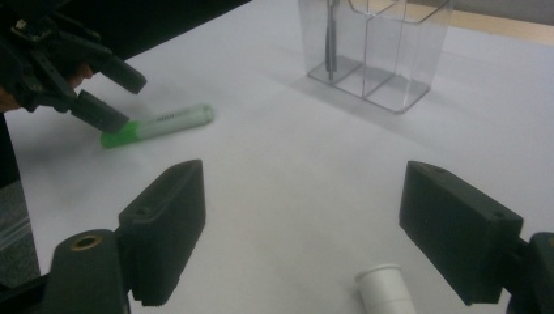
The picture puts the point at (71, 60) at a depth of 269 mm.
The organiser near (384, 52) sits 239 mm from the camera.
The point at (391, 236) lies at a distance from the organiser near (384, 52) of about 150 mm.
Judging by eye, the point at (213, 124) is 305 mm from the camera.
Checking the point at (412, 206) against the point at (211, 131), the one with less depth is the point at (412, 206).
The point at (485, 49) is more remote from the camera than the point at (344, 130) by 53 mm.
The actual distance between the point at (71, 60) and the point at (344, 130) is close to 268 mm.
